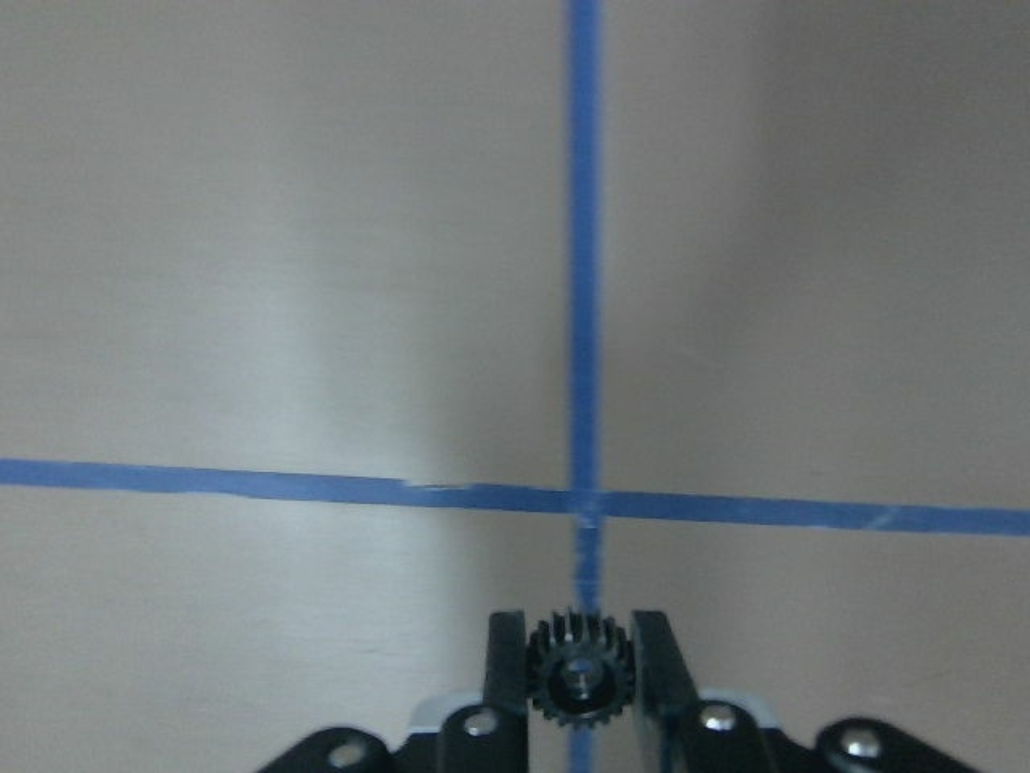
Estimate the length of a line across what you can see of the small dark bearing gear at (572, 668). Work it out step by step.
Actual size ≈ 1.9 cm
Opposite edges: (528, 668), (633, 668)
Size in pixels = 633 − 528 = 105 px
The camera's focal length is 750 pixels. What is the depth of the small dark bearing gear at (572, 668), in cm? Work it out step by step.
Depth = focal length × actual size / size in pixels = 750 × 1.9 / 105 = 13.6 cm
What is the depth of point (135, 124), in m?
0.239
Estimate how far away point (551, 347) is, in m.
0.253
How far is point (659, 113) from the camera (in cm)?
23.4
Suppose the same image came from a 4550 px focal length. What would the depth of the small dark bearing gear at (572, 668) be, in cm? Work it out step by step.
Depth = focal length × actual size / size in pixels = 4550 × 1.9 / 105 = 82.3 cm
